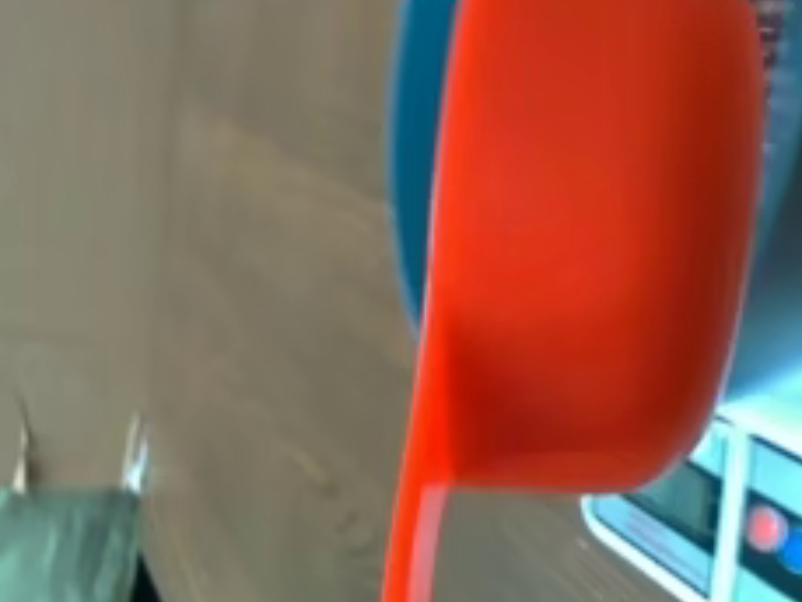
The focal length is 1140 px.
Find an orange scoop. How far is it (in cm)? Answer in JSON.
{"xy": [600, 92], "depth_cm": 10.2}
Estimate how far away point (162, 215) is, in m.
1.014
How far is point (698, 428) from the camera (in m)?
0.111
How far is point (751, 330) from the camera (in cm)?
21.6
